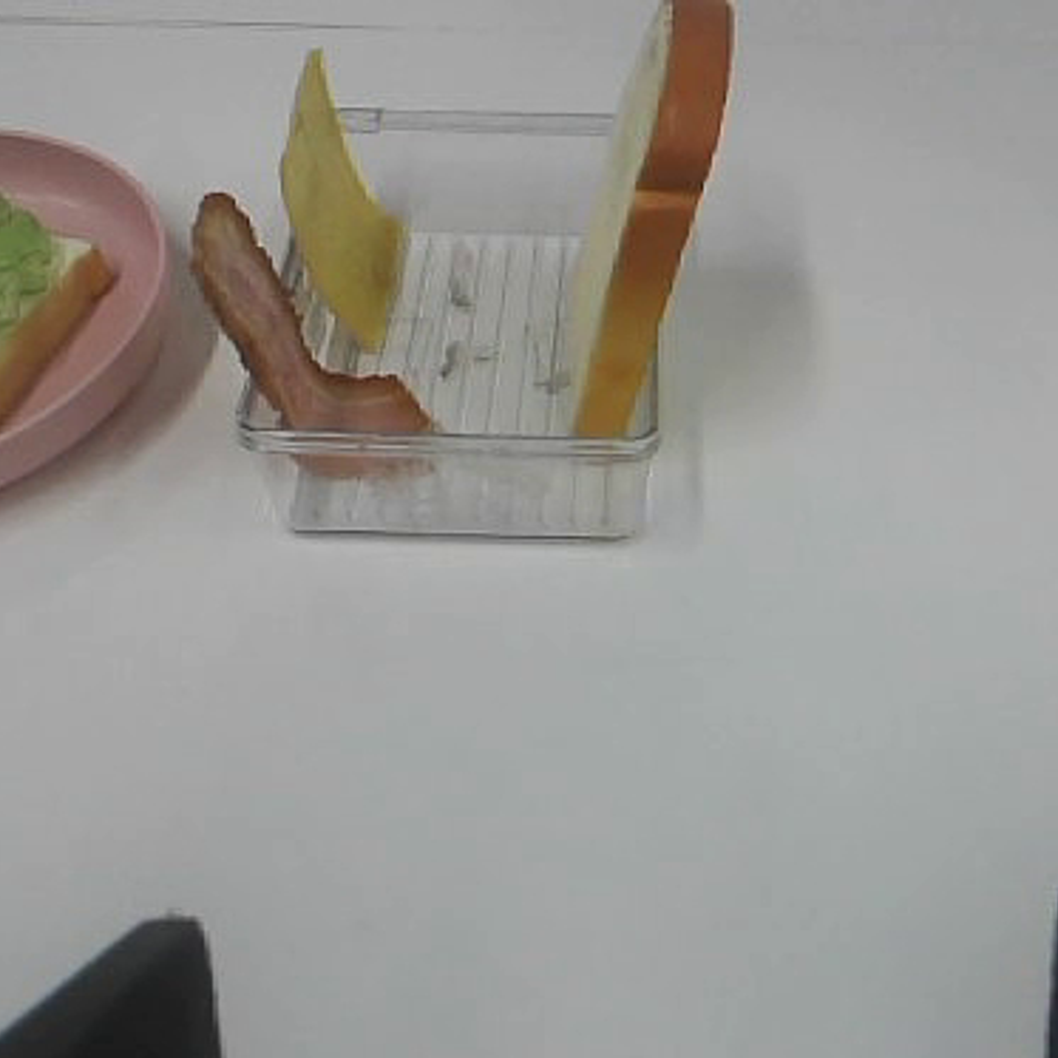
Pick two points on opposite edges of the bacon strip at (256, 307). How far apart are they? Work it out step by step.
Real size ≈ 7.9 cm
Opposite edges: (193, 239), (372, 432)
Size in pixels = √((372 - 193)² + (432 - 239)²) = 263 px
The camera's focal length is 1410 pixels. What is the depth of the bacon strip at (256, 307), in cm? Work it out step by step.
Depth = focal length × real size / size in pixels = 1410 × 7.9 / 263 = 42.4 cm
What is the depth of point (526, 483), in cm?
45.3
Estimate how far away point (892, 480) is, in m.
0.49
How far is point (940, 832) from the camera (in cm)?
40.2
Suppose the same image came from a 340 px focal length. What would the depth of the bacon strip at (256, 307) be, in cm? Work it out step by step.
Depth = focal length × real size / size in pixels = 340 × 7.9 / 263 = 10.2 cm
